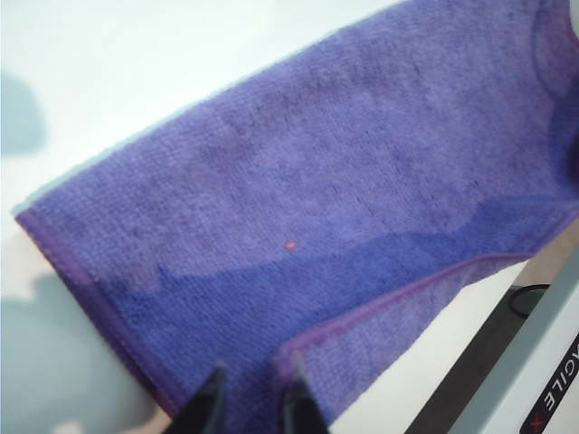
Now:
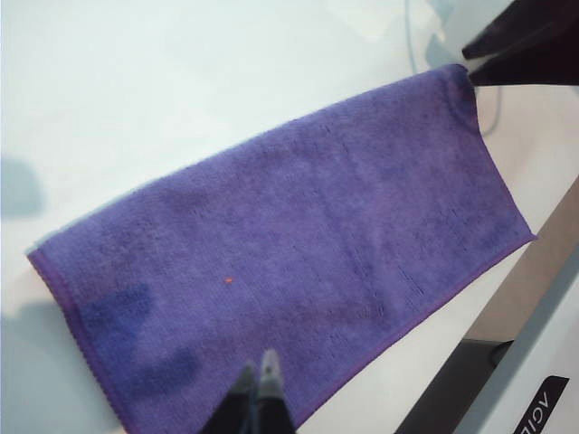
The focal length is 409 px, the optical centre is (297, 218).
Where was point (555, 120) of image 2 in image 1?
out of view
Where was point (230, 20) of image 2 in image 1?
out of view
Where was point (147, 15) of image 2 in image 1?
out of view
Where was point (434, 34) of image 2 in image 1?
out of view
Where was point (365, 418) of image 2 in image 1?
[409, 380]
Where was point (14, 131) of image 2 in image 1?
out of view
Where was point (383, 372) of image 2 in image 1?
[429, 331]
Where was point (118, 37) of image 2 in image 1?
out of view
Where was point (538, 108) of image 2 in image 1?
out of view
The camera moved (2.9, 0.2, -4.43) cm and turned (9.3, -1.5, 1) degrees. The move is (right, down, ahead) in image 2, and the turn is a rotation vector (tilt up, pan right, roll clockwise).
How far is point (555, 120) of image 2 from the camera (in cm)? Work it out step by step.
Match in image 1: out of view, so can't triangulate
Depth ≈ 39.7 cm
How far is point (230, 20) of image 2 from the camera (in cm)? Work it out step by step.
Match in image 1: out of view, so can't triangulate
Depth ≈ 23.7 cm
